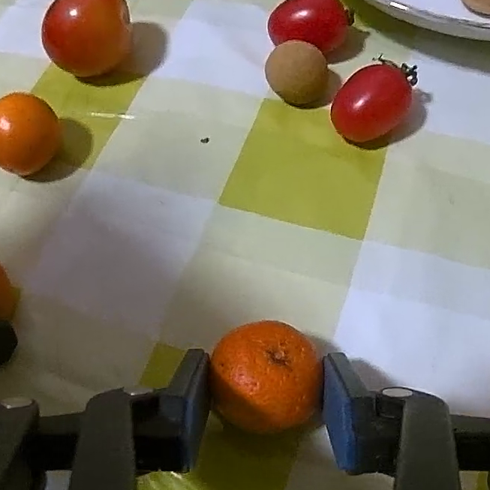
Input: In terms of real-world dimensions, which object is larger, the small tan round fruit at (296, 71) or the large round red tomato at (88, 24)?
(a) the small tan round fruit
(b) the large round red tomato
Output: (b)
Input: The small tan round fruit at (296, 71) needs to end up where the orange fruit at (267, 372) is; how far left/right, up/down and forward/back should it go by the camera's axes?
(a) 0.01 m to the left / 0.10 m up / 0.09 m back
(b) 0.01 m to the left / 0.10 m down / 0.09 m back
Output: (b)
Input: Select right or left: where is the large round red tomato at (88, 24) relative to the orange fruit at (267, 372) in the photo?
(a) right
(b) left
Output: (b)
